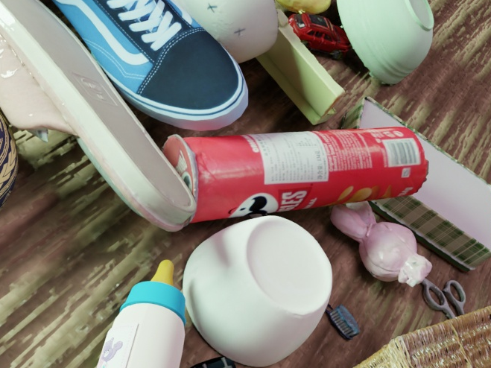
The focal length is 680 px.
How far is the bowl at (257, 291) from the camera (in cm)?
53.6
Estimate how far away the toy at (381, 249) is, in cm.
66.1
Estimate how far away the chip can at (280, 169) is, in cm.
59.3
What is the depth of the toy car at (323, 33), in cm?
81.1
